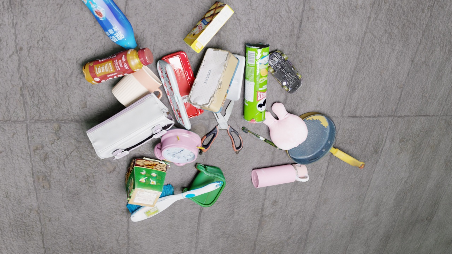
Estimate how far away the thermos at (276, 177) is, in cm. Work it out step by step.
Edge pixels: (251, 178), (307, 171)
Actual size across the view ≈ 20.2 cm
Size in the image = sqrt((307 - 251)^2 + (178 - 171)^2) = 56 px
Focal length ≈ 320 px
Distance = focal length * actual size / size in the image = 320 * 20.2 / 56 = 115.4 cm
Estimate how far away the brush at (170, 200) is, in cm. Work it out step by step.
Edge pixels: (130, 219), (218, 181)
Actual size across the view ≈ 30.4 cm
Size in the image = sqrt((218 - 130)^2 + (219 - 181)^2) = 96 px
Distance = focal length * actual size / size in the image = 320 * 30.4 / 96 = 101.3 cm
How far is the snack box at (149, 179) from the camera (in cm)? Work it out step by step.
Edge pixels: (146, 157), (146, 206)
Actual size across the view ≈ 14.5 cm
Size in the image = 206 - 157 = 49 px
Distance = focal length * actual size / size in the image = 320 * 14.5 / 49 = 94.7 cm
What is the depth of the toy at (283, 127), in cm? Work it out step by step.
Edge pixels: (265, 111), (298, 145)
Actual size across the view ≈ 15.6 cm
Size in the image = sqrt((298 - 265)^2 + (145 - 111)^2) = 47 px
Distance = focal length * actual size / size in the image = 320 * 15.6 / 47 = 106.2 cm
